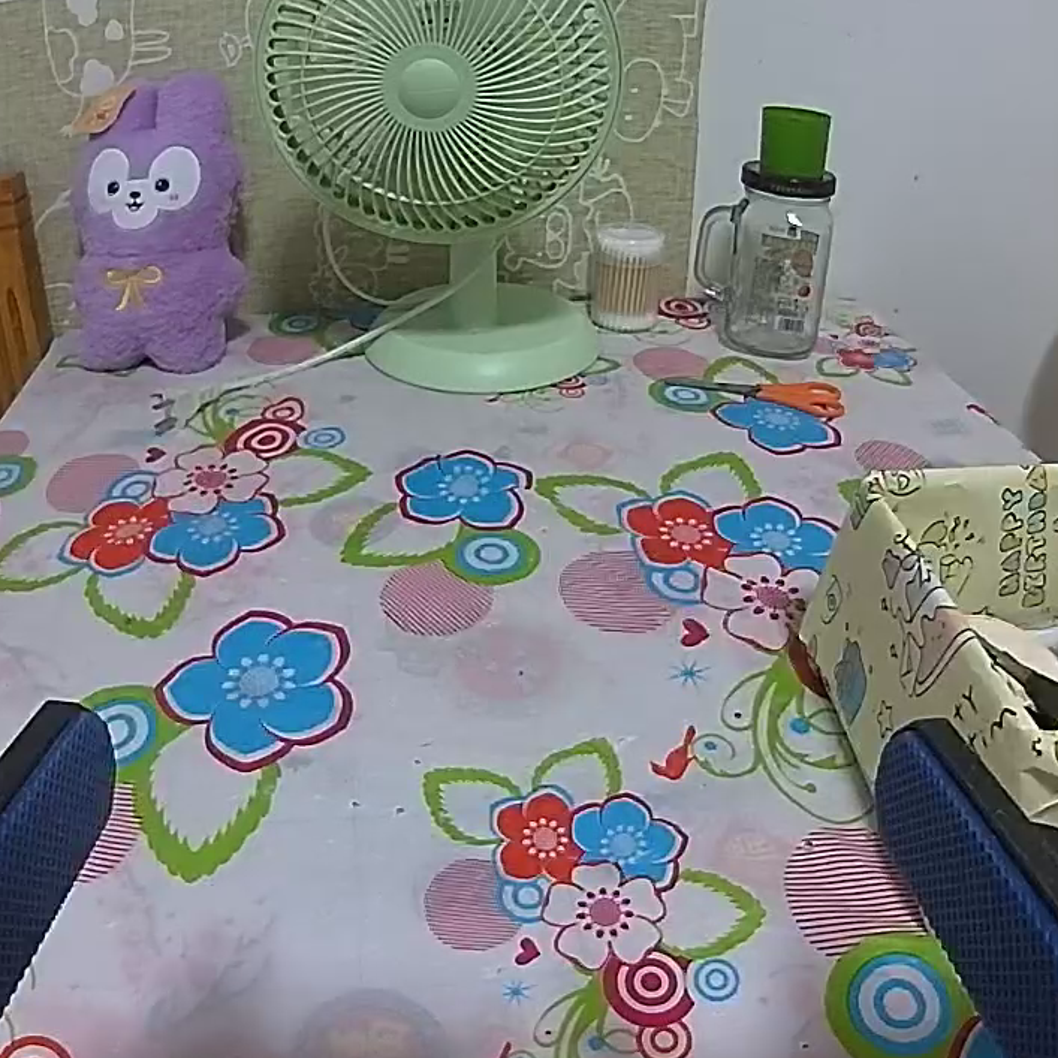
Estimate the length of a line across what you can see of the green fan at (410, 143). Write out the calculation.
Actual span ≈ 19.9 cm
Edges: (277, 143), (602, 143)
Span in the image = 602 − 277 = 325 px
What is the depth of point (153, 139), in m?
0.627
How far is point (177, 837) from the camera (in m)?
0.306
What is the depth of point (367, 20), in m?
0.473
